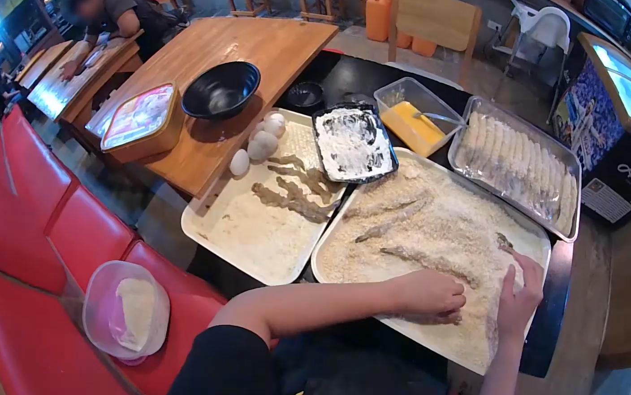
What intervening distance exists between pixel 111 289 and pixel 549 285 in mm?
1116

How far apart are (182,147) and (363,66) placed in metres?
0.535

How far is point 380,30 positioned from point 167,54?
1630mm

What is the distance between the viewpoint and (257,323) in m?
0.295

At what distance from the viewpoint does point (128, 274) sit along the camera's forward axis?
2.085 ft

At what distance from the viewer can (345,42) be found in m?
2.032

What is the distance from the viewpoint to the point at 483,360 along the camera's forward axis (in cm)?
33.3

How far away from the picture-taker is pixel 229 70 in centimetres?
52.7

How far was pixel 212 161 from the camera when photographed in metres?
0.487

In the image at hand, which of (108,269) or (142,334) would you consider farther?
(108,269)

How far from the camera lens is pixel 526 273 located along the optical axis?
0.304 meters

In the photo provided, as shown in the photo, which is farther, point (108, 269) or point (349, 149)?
point (108, 269)

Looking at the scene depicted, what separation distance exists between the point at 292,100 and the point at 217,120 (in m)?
0.187

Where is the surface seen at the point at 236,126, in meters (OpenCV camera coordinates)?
(-0.156, -0.142, 0.519)

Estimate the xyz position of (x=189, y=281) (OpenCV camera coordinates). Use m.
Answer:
(-0.356, 0.239, 0.695)

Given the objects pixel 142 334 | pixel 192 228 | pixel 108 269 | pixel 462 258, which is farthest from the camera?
pixel 108 269

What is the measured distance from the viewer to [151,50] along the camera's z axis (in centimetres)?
107.7

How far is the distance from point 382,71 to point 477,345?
71.5 cm

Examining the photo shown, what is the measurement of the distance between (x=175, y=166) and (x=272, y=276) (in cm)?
28.6

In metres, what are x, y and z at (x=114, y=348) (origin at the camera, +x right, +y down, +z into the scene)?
(-0.557, 0.422, 0.523)

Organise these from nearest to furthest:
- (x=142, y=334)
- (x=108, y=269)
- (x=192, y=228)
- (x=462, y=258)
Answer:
(x=462, y=258), (x=192, y=228), (x=142, y=334), (x=108, y=269)

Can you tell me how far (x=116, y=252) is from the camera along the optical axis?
75.3 centimetres
